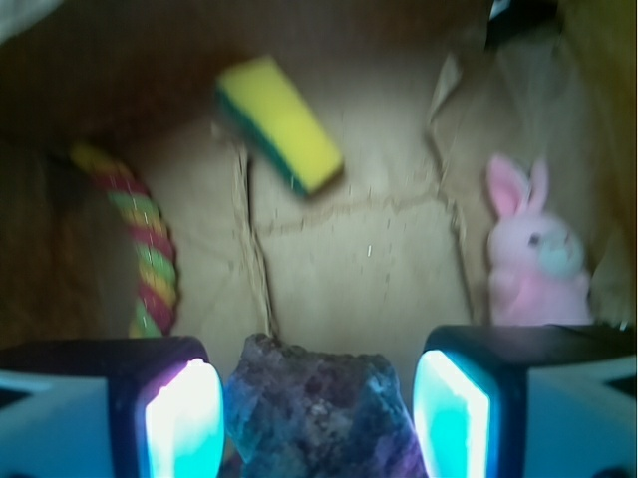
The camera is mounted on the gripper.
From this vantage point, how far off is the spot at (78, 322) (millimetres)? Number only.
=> 168
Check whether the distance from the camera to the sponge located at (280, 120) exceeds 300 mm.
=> Nope.
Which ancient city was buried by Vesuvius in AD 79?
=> Pompeii
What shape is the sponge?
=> The sponge is a rectangular block.
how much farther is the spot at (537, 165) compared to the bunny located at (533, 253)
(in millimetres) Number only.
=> 31
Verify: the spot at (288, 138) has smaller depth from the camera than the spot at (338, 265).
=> Yep.
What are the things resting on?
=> They are resting on a creased brown surface that looks like cardboard or paper.
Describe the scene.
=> A gripper's two jaws reach in from the bottom of the view, with a dark, rough, rock-like object between them. Beyond it, on a creased brown surface, are a yellow and green sponge, a twisted multicoloured rope and a pink toy bunny.
